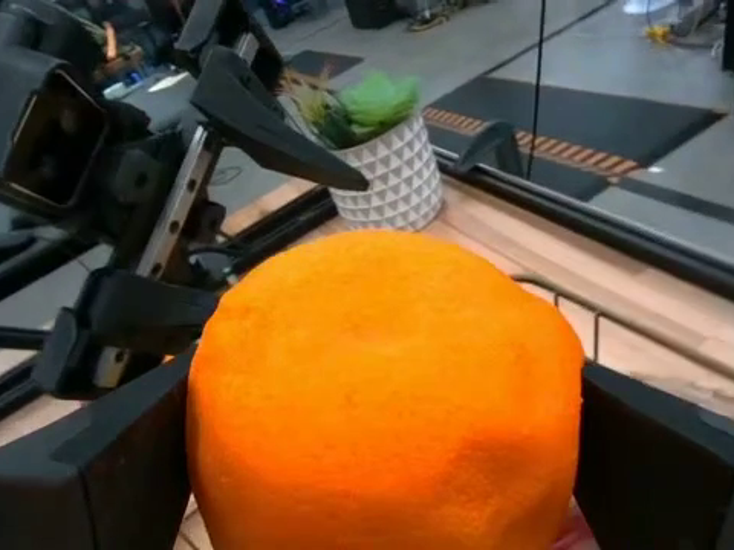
**Question:** What's the distance from the claw tips to the orange?
Options: 3.8 cm | 1.9 cm
**Answer:** 3.8 cm

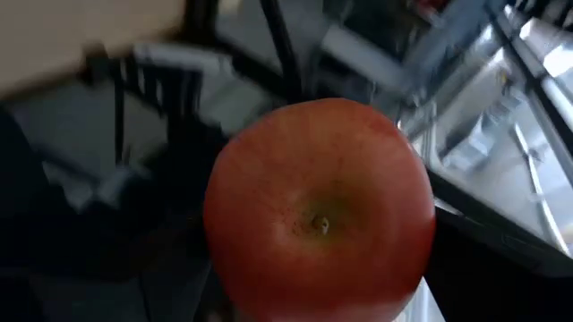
**Question:** What's the distance from the claw tips to the red apple?
Options: 0.9 cm | 1.6 cm | 2.9 cm
**Answer:** 2.9 cm

